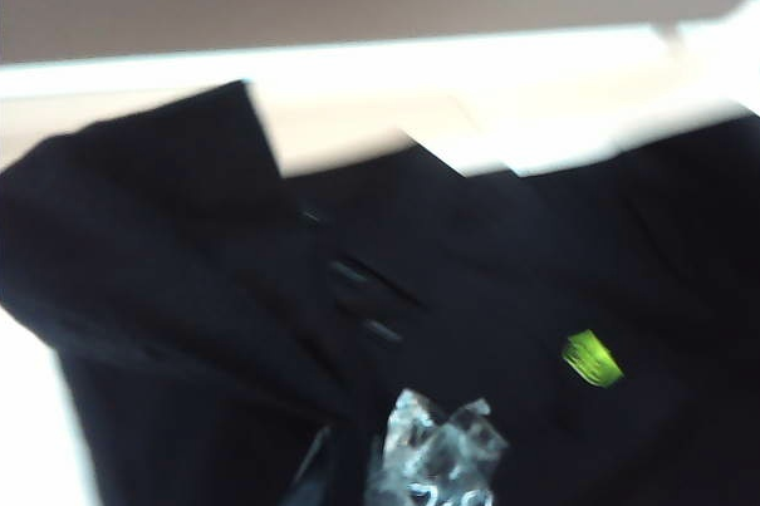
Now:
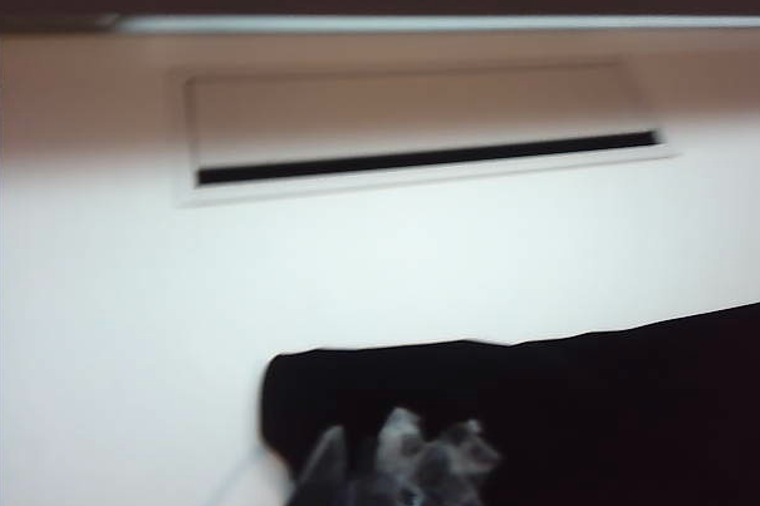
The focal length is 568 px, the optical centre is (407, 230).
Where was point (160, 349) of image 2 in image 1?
out of view
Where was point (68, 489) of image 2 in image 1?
out of view
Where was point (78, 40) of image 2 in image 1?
out of view
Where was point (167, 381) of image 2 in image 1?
out of view
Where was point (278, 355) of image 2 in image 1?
out of view
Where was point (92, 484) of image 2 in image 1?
out of view
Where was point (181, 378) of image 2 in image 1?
out of view
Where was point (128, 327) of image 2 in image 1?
out of view
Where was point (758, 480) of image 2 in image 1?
out of view
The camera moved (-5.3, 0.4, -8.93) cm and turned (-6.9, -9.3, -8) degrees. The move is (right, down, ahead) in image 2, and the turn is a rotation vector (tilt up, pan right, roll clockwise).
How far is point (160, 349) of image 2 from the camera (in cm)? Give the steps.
In image 1: out of view, so can't triangulate
Estimated depth ≈ 31.5 cm
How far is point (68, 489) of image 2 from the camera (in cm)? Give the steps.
In image 1: out of view, so can't triangulate
Estimated depth ≈ 27.3 cm
